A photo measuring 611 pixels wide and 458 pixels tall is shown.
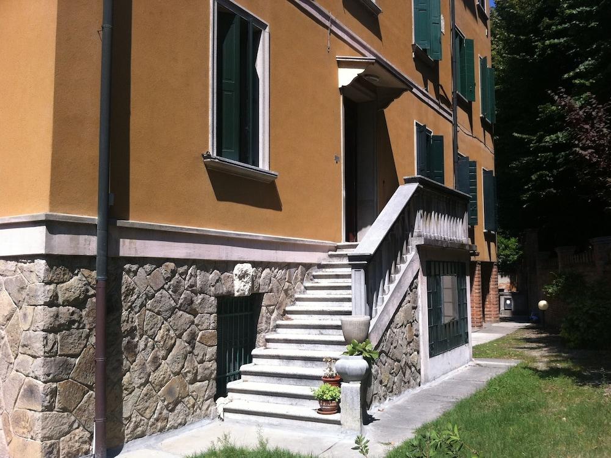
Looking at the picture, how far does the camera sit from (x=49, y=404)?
4945 millimetres

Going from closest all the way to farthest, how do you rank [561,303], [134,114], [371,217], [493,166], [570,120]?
[134,114], [570,120], [371,217], [561,303], [493,166]

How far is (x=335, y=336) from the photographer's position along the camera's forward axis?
23.9 feet

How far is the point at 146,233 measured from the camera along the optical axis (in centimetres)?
602

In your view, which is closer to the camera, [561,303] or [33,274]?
[33,274]

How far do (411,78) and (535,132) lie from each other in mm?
7794

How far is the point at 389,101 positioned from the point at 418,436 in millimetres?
8294

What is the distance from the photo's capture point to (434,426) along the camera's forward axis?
611 centimetres

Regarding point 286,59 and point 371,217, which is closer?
point 286,59

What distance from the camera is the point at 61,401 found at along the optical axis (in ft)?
16.5

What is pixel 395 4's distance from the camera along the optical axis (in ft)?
41.6

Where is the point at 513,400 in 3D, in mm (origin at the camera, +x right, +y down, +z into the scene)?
(2476, 2041, 7270)

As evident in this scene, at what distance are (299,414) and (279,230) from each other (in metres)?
2.81

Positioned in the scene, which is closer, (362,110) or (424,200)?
(424,200)

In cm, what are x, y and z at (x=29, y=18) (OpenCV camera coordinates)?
(-246, -188, 544)

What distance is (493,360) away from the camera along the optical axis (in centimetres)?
1110

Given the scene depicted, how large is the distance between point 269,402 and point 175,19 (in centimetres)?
433

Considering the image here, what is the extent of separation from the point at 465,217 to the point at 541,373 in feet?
9.41

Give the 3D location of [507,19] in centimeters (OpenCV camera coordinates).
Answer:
(673, -699, 2036)

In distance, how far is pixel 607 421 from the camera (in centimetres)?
622

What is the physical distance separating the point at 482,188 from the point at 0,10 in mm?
15460

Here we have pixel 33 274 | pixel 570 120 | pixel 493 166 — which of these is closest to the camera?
pixel 33 274

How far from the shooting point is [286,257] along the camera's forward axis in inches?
328
